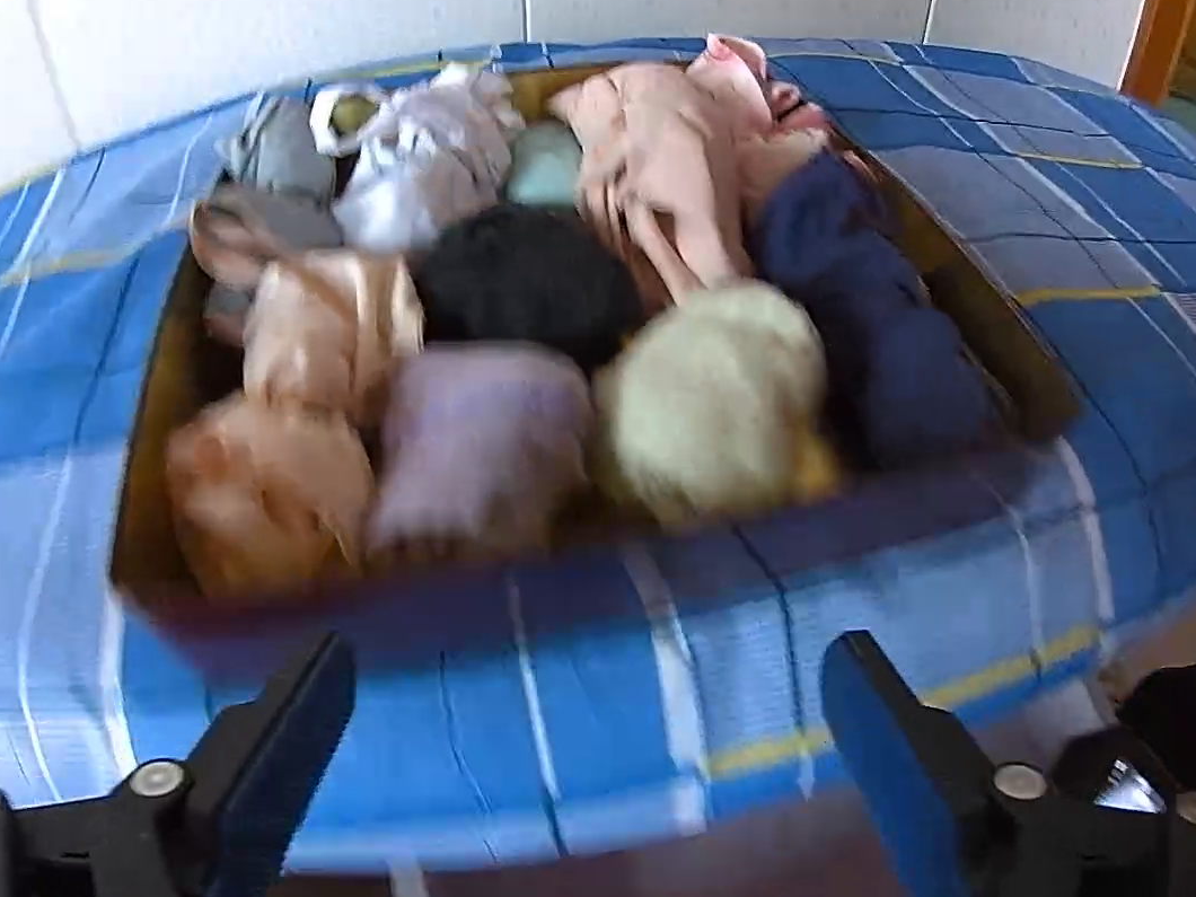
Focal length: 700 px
Say how far the lilac knitted roll near [480, 449] is from the black roll near [530, 280].
approx. 7.4 centimeters

How much jaw opening does the pale yellow fluffy ball near [711, 404] require?
approx. 6.8 centimeters

Measure the straight-line distance from the pale yellow fluffy ball near [711, 404] to the open brown cardboard box near [987, 302].
approx. 11.7 centimeters

